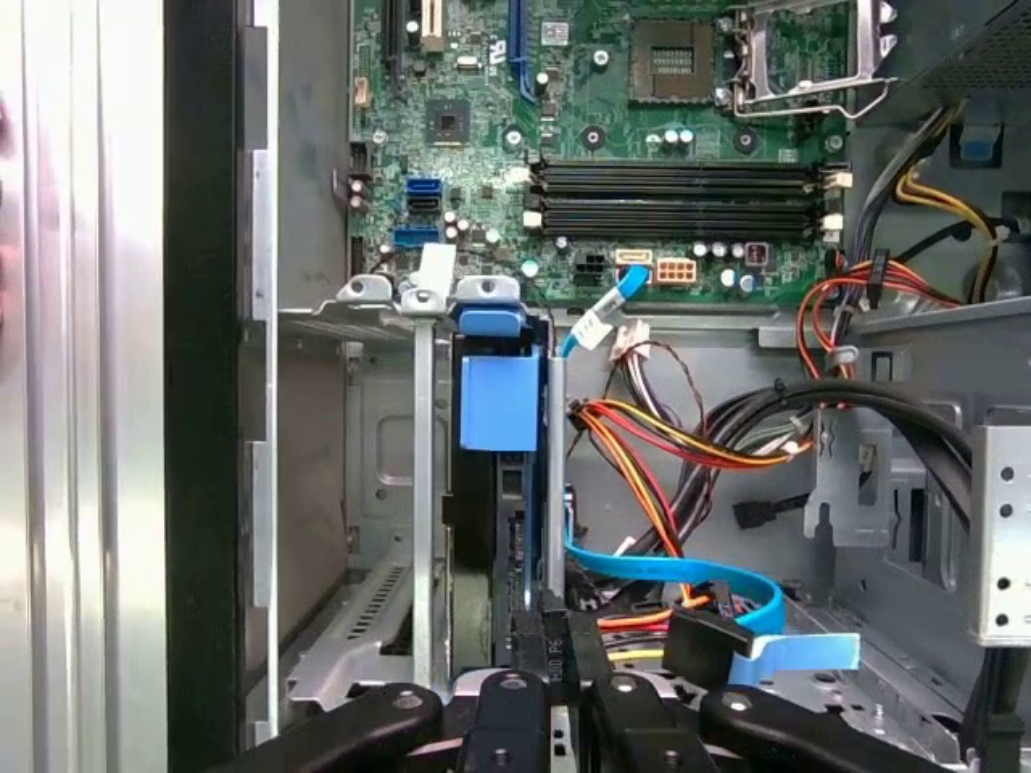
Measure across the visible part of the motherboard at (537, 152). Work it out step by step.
True size: about 24.2 cm
Endpoints: (350, 152), (844, 152)
Apparent size = 844 - 350 = 494 px
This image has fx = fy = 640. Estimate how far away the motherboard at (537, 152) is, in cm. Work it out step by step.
Depth = focal length * true size / apparent size = 640 * 24.2 / 494 = 31.4 cm
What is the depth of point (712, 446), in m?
0.25
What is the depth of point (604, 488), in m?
0.33
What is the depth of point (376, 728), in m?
0.10
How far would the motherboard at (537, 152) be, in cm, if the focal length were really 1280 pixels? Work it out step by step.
Depth = focal length * true size / apparent size = 1280 * 24.2 / 494 = 62.7 cm
